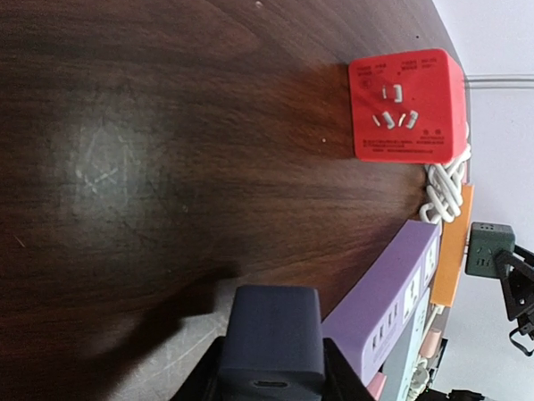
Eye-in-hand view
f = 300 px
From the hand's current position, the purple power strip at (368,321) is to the right.
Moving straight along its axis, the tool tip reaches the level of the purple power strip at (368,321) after 2 inches.
